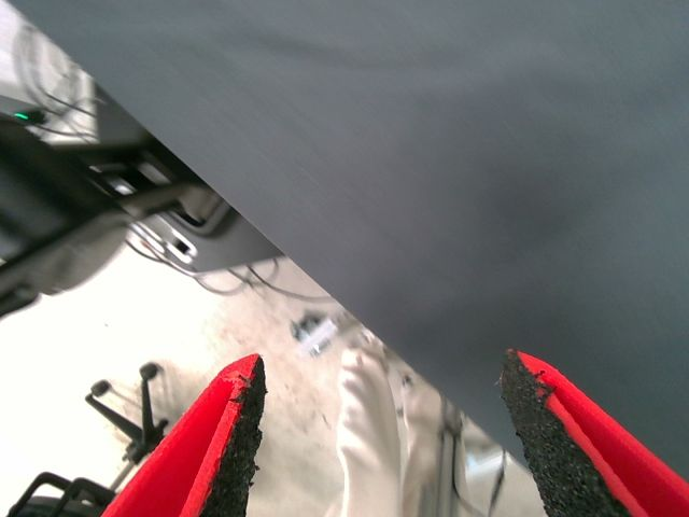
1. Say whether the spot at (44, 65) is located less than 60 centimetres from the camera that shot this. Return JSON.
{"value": false}
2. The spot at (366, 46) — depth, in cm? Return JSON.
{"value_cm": 14.6}
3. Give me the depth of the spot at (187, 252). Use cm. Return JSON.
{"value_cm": 95.9}
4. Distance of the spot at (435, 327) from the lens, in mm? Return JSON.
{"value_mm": 194}
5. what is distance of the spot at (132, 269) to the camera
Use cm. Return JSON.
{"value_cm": 154.3}
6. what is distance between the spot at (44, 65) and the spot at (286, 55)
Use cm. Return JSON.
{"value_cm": 150.8}
